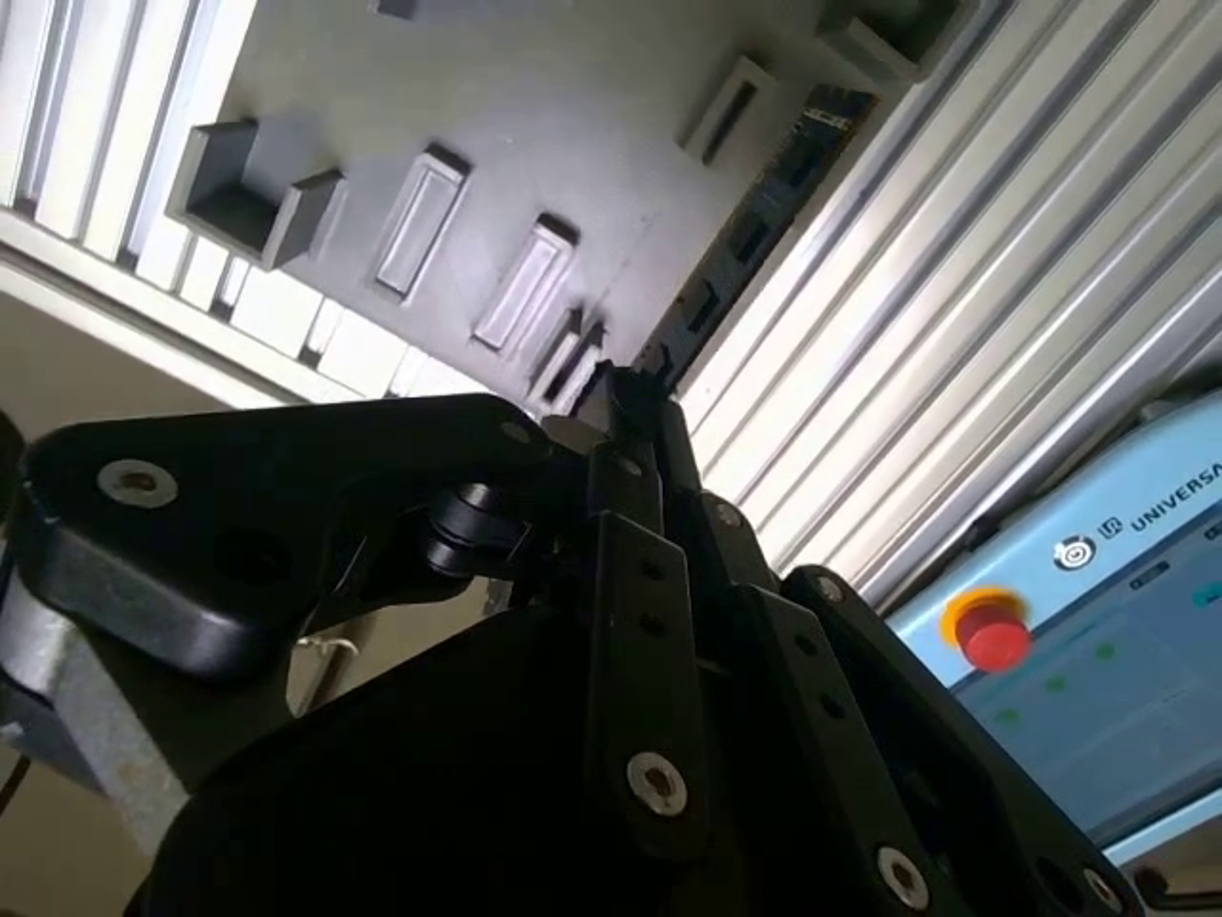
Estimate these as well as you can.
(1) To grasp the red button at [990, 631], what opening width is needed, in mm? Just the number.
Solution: 28
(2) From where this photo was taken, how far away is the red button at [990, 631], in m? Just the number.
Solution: 0.323
